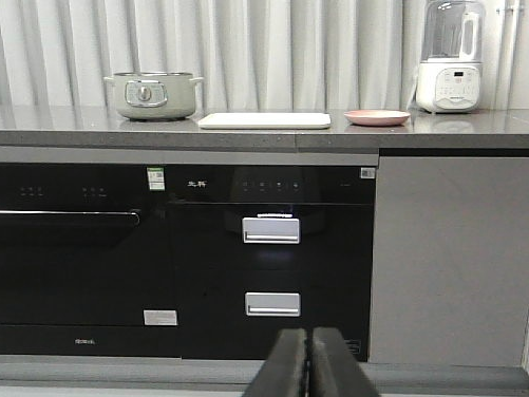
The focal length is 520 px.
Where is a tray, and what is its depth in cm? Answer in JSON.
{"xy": [265, 120], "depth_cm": 155.5}
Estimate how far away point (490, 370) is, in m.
1.63
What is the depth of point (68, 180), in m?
1.46
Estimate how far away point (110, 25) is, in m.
1.92
